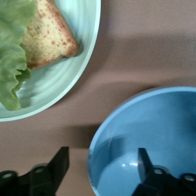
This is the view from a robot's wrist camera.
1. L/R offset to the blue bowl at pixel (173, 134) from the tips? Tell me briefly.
About 75 mm to the right, I think.
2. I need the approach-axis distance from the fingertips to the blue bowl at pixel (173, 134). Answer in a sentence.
That'd be 9 mm.
